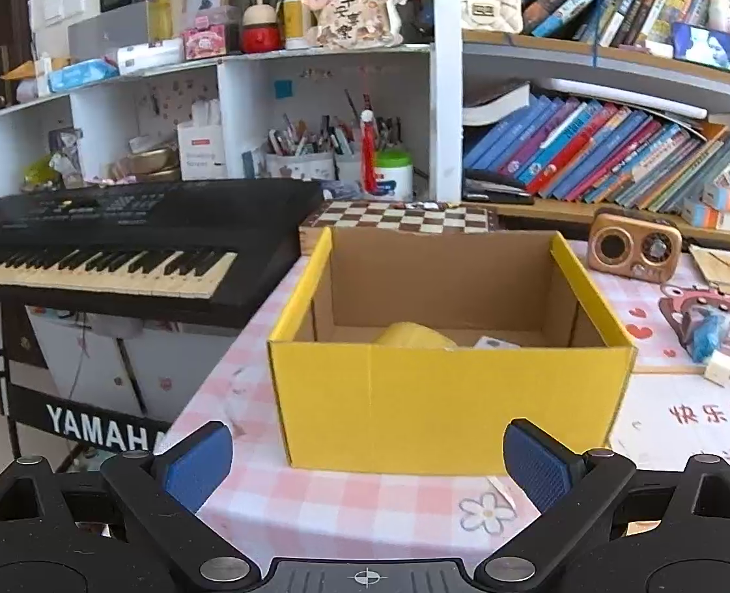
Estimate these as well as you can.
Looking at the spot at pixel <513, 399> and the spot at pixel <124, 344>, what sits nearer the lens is the spot at pixel <513, 399>.
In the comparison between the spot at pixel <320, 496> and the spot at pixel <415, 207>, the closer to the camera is the spot at pixel <320, 496>.
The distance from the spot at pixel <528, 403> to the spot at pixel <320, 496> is 16.3 centimeters.
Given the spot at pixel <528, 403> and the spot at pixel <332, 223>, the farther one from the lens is the spot at pixel <332, 223>.
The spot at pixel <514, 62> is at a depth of 88.7 centimeters.
